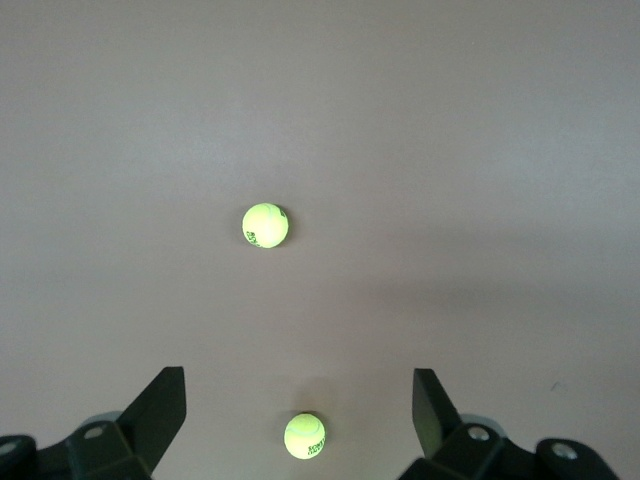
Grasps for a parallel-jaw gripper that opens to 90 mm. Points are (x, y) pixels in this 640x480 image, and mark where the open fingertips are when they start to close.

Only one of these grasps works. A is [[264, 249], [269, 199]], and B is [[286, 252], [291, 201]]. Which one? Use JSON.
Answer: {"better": "A", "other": "slips"}

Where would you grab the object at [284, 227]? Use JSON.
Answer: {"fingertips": [[252, 199], [281, 249]]}

